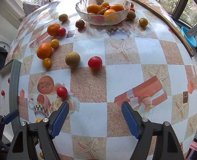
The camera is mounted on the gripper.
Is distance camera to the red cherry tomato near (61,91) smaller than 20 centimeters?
Yes
